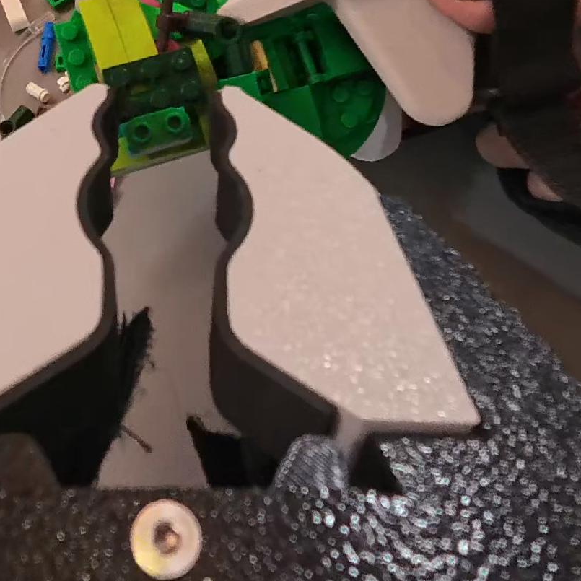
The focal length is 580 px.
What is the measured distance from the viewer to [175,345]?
20.6 centimetres

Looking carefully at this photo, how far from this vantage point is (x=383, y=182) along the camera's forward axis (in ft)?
0.752

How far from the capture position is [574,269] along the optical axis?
230 millimetres

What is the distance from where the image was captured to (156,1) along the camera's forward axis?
0.148 m

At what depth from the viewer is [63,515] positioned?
55 mm

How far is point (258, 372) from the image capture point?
74 millimetres

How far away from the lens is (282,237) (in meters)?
0.089
